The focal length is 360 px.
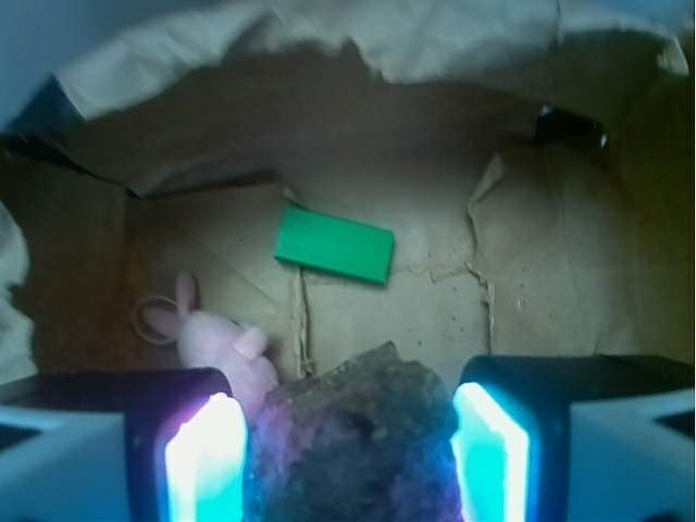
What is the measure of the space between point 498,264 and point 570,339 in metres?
0.059

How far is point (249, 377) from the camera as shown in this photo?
0.622 ft

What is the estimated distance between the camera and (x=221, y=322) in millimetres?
199

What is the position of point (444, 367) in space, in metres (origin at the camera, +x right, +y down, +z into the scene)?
(0.063, 0.056, 0.196)

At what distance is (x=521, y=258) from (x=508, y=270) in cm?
1.1

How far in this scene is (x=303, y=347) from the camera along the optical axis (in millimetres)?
200

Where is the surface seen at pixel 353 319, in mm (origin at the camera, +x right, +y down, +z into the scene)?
(13, 30, 202)

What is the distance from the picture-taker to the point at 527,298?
0.203m

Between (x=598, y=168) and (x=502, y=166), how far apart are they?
0.195 ft

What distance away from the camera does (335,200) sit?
215 millimetres

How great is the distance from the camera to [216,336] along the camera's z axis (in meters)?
0.195

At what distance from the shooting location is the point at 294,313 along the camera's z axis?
0.204m

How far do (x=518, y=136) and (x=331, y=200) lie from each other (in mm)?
123

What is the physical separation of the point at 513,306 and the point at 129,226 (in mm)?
233

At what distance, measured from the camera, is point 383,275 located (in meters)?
0.194

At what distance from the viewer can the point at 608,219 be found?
0.205 metres

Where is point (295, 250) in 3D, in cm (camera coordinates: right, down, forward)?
(-1.9, -0.8, 19.7)

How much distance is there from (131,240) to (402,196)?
0.167 m
